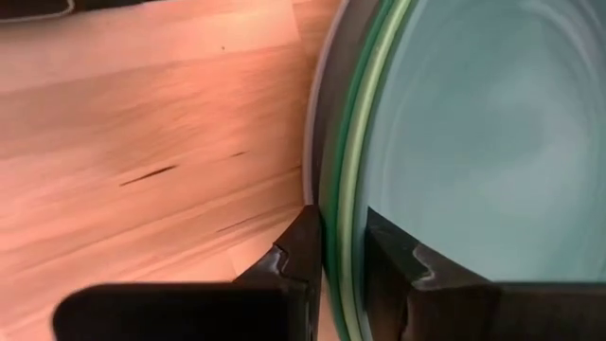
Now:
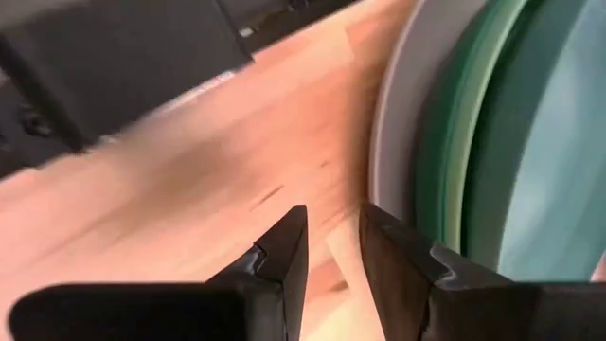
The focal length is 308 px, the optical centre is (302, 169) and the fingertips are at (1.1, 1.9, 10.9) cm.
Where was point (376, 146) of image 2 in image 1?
[306, 142]
